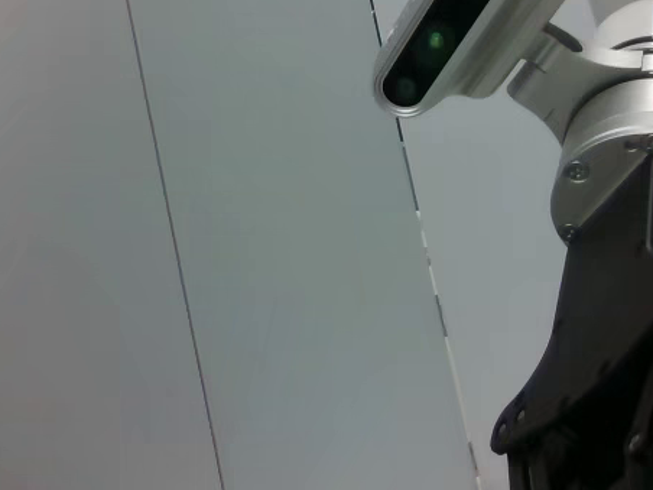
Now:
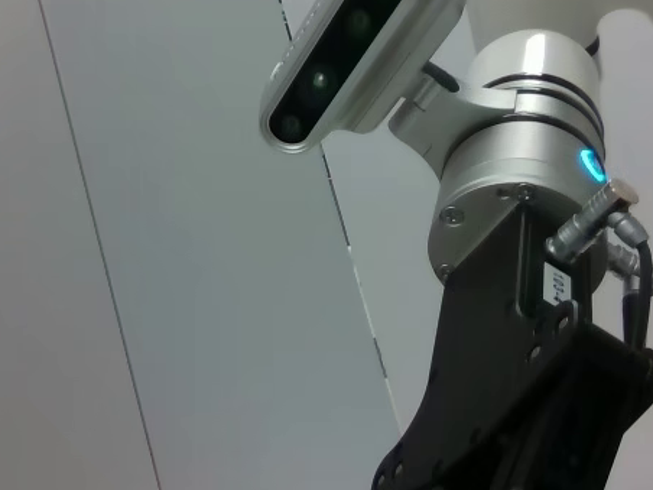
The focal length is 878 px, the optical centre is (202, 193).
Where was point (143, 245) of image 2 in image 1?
[210, 200]
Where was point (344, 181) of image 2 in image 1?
[418, 147]
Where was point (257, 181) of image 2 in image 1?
[328, 142]
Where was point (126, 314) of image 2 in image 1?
[190, 269]
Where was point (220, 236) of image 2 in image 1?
[287, 196]
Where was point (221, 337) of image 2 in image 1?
[285, 299]
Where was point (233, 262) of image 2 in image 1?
[300, 223]
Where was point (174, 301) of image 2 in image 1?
[238, 259]
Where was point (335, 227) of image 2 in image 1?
[406, 195]
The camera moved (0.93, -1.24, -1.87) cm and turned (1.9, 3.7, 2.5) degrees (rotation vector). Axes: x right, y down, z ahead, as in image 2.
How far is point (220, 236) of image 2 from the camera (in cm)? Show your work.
Same point in image 1: (287, 196)
Lens distortion: small
Without the rotation = (287, 196) rotated by (-1.9, -3.7, -2.5) degrees = (231, 223)
Disparity in y = 223 - 236 = -13 px
Pixels from centre = 223 - 193 = 30 px
Depth = (focal length · move down - pixels from centre · move ahead) / disparity = (878 · (-1.24) - 30 · (-1.87)) / (-13) = (-1088.72 - (-56.1)) / (-13) = -1032.62 / (-13) = 79.4 cm
